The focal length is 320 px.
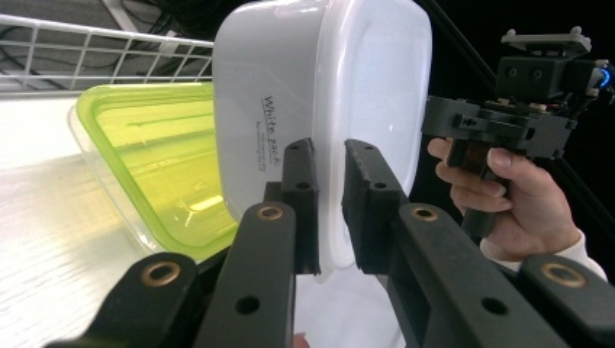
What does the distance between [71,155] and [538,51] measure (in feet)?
1.119

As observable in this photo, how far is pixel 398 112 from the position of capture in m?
0.193

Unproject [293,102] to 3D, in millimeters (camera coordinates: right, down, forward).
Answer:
(-6, -30, 133)

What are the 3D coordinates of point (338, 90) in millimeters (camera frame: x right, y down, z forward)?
(11, -30, 114)

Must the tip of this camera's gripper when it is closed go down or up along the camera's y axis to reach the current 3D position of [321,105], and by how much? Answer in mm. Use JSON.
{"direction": "up", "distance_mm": 21}

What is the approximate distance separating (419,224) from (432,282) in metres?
0.017

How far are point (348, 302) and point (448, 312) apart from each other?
1.800 feet

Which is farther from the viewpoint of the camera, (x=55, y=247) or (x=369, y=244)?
(x=55, y=247)

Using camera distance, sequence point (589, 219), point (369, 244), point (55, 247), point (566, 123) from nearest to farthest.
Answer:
point (369, 244) < point (55, 247) < point (566, 123) < point (589, 219)

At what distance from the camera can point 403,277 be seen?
0.242ft

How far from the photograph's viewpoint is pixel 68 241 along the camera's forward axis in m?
0.161

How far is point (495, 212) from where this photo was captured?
24.9 cm

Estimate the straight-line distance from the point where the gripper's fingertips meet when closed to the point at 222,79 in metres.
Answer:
0.085

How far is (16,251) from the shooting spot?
0.146m

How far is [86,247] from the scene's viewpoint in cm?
16.5

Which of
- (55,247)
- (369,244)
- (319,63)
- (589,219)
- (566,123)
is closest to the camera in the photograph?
(369,244)

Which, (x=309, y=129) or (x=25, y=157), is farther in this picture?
(x=25, y=157)

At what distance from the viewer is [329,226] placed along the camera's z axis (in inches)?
5.09

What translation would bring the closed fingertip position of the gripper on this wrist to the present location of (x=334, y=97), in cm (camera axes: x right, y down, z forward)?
(0.5, -2.3, 0.7)

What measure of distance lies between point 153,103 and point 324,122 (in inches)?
5.06

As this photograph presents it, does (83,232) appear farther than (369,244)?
Yes

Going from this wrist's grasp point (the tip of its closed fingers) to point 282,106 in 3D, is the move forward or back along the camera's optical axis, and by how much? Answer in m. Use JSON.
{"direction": "forward", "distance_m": 0.032}

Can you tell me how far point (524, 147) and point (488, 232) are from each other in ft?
0.263

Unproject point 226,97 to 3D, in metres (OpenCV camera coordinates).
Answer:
(-0.042, -0.040, 0.163)

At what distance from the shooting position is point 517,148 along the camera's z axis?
8.36 inches

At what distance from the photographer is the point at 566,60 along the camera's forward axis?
225 millimetres

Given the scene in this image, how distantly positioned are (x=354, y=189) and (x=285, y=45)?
71mm
